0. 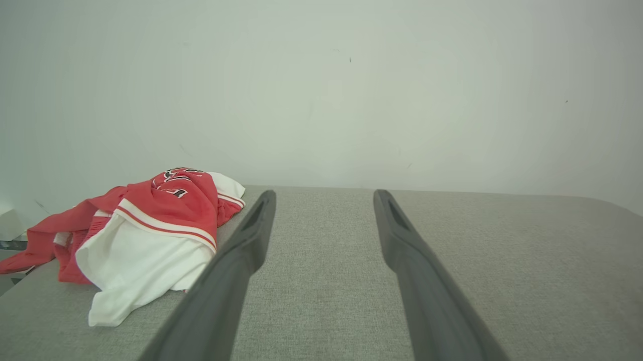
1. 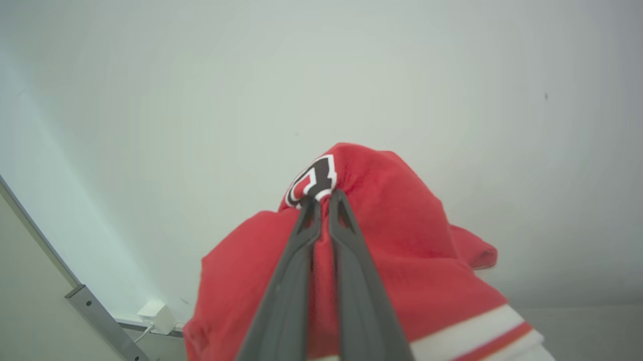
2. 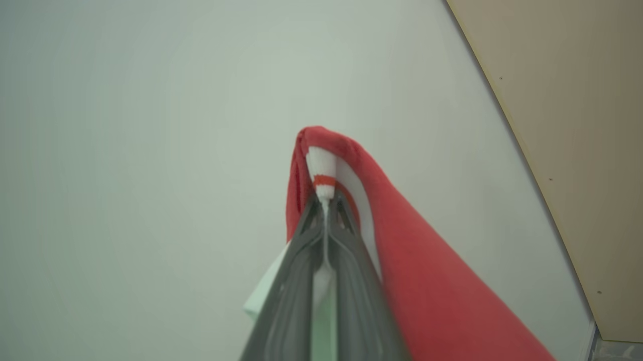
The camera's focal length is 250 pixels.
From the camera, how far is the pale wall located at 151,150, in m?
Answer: 0.367 m
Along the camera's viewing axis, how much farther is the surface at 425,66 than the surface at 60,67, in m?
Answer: 0.206 m
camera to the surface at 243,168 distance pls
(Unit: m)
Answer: 0.403 m
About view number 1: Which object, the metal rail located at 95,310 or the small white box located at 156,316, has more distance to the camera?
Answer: the small white box
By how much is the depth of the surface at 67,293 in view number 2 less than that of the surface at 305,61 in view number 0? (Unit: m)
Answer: 0.245 m
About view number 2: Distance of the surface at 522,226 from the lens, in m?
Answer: 0.578 m
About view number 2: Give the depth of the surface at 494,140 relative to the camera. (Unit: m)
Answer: 0.595 m
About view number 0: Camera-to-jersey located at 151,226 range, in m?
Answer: 0.262 m
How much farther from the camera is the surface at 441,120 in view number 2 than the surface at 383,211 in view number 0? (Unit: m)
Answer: 0.452 m
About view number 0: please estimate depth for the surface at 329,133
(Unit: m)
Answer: 0.609 m
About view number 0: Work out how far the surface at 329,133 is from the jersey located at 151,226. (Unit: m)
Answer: 0.443 m
